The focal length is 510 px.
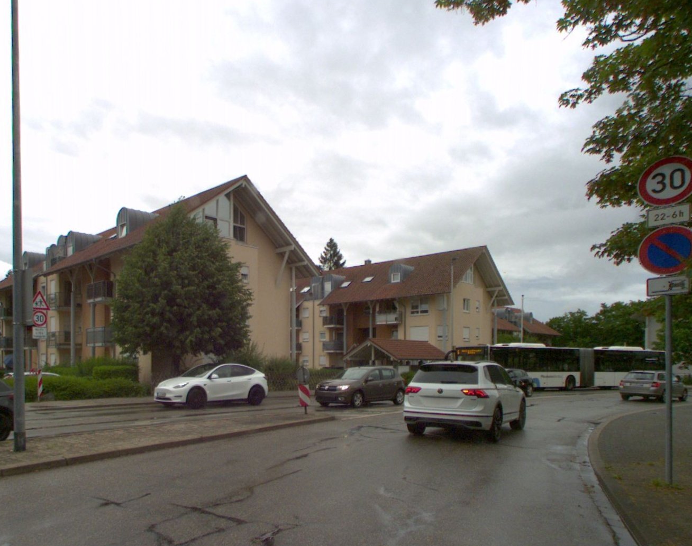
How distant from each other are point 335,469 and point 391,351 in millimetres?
31349

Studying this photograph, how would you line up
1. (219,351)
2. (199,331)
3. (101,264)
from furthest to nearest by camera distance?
1. (101,264)
2. (219,351)
3. (199,331)

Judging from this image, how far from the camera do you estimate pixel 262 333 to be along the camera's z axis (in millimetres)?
34327

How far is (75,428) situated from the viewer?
34.1ft

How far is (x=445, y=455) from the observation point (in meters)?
8.96

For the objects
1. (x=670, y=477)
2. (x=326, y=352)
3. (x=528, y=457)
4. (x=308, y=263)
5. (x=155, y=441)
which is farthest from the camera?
(x=326, y=352)

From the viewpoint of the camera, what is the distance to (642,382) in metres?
26.5

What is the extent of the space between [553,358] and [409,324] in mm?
17604

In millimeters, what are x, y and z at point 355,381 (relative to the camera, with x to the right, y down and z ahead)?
(243, 3858, 18776)

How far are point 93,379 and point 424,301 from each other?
118ft

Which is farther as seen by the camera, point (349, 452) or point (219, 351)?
point (219, 351)

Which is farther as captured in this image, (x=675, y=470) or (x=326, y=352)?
(x=326, y=352)

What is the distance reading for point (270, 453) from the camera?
26.9 ft

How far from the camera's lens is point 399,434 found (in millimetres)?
10892

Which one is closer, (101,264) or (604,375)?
(101,264)

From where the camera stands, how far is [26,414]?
7.11m

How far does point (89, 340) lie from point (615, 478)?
2980 centimetres

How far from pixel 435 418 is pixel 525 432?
379cm

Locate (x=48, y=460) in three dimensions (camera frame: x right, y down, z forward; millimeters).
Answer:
(-4179, 2555, 6266)

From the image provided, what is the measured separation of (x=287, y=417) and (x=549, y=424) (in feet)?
24.5

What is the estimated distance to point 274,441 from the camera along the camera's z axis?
9506mm

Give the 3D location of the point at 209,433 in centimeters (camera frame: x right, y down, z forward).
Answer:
(-268, 307, 948)

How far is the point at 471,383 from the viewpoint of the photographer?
10436 mm
